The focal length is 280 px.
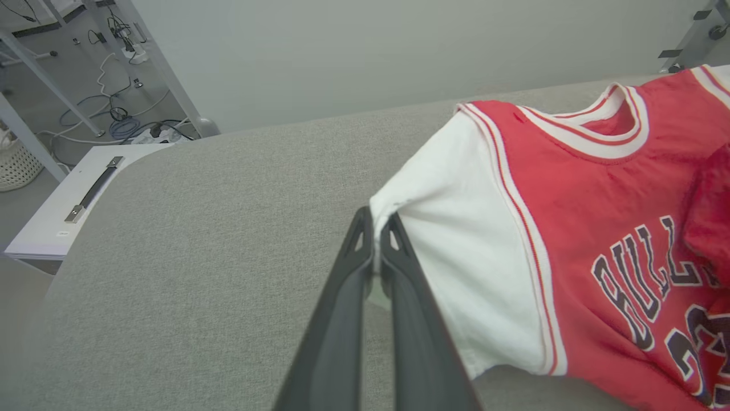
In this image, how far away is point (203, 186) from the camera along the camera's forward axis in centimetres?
34.1

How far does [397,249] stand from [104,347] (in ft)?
1.011

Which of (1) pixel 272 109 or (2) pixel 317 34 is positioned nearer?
(2) pixel 317 34

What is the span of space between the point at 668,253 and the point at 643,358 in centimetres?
9.9

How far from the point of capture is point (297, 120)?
667mm

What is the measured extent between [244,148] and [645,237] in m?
0.442

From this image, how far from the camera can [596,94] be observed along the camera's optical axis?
41.4 centimetres

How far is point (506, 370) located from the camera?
204mm

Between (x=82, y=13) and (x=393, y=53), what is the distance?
113.60 inches

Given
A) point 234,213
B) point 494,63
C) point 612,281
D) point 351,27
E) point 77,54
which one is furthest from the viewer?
point 77,54

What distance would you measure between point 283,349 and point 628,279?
27.0cm

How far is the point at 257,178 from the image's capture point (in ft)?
1.112

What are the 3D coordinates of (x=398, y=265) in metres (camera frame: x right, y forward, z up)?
(0.010, 0.077, -0.019)

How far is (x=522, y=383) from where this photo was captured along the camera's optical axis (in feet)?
0.655

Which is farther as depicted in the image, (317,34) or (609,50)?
(609,50)

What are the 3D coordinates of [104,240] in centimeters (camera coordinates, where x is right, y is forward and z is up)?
(-30.4, 31.3, -5.2)

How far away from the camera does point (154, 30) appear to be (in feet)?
1.580

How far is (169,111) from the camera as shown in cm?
111.7

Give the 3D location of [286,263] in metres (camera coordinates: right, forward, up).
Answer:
(-0.074, 0.265, -0.064)

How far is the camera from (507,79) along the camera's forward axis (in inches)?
25.37

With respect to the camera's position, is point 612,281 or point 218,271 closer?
point 612,281

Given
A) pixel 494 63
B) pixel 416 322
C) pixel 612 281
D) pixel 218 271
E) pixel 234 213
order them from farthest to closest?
pixel 494 63
pixel 234 213
pixel 218 271
pixel 612 281
pixel 416 322

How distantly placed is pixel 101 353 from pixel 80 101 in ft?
5.074
